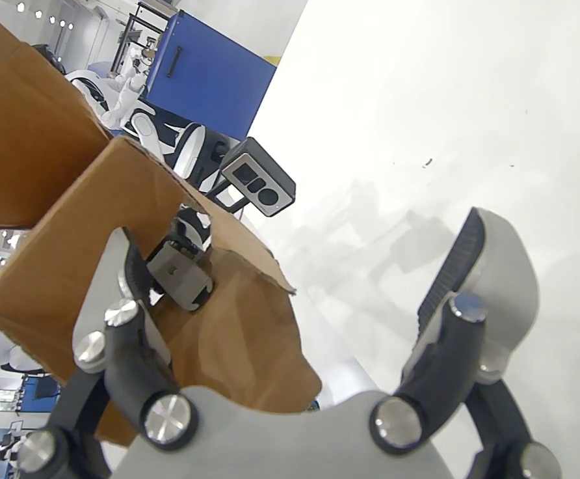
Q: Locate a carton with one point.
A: (x=216, y=321)
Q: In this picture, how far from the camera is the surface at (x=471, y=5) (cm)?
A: Approximately 31.1 centimeters.
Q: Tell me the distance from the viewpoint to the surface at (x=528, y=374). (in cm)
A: Approximately 21.9 centimeters.
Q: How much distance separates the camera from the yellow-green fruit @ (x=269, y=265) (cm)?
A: No yellow-green fruit visible.
